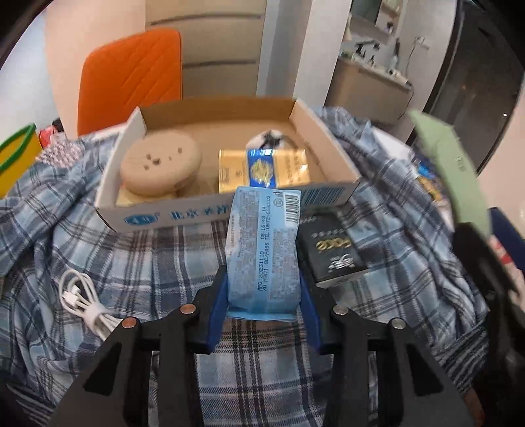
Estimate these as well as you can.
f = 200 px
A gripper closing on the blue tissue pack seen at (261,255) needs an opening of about 4 cm.
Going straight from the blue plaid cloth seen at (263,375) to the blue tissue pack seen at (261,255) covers 9 cm.
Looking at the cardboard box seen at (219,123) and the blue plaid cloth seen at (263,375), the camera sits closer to the blue plaid cloth.
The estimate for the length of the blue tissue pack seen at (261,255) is 8 cm.
